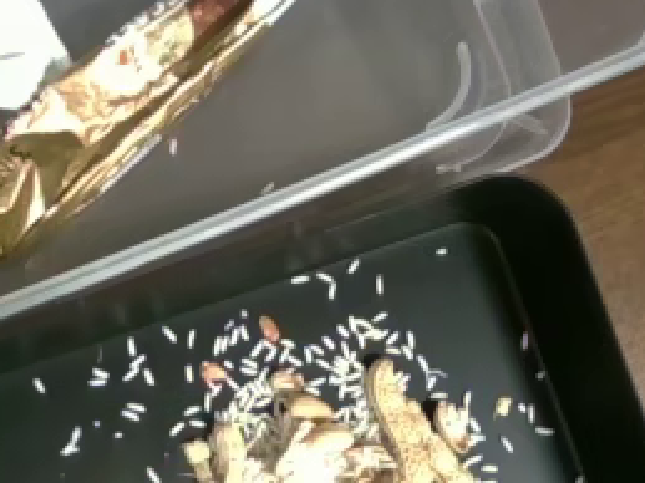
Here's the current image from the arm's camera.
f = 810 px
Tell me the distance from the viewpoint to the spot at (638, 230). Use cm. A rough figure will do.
34 centimetres.
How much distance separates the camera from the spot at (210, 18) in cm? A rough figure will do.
29 centimetres.
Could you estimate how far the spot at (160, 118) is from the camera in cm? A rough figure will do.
29 centimetres.
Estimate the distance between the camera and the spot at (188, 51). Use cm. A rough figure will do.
29 centimetres.
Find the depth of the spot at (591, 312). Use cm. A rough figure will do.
29 centimetres.
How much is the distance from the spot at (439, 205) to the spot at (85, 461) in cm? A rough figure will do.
16 centimetres.
